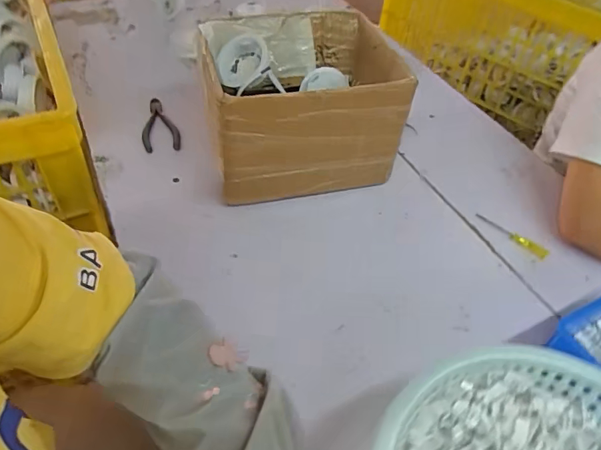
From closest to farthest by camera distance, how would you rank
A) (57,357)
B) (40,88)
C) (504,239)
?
(57,357) < (504,239) < (40,88)

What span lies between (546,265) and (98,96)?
2.385 ft

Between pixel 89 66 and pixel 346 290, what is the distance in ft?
1.982

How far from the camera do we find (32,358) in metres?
0.318

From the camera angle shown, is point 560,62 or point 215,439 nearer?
point 215,439

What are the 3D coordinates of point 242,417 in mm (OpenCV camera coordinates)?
(-44, 144, 339)

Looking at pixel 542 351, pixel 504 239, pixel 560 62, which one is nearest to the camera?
pixel 542 351

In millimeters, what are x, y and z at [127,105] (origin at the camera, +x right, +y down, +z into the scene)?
(-286, -198, 750)

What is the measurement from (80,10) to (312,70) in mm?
591

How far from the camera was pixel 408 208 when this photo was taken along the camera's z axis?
59.6 cm

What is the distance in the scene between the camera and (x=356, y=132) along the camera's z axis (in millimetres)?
538

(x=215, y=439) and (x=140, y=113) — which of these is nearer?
(x=215, y=439)

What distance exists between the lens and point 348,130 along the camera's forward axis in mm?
531

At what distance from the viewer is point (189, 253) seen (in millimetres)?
530

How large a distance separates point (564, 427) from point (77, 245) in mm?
386

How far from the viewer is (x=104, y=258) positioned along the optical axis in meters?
0.346

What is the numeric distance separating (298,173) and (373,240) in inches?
4.83

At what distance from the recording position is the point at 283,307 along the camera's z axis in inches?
19.84

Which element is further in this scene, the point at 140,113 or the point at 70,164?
the point at 140,113

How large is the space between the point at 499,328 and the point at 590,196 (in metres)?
0.226

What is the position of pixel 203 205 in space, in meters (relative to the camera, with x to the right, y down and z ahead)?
(-0.124, -0.025, 0.579)

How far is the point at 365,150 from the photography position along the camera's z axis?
56.3 centimetres

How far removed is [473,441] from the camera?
1.129ft
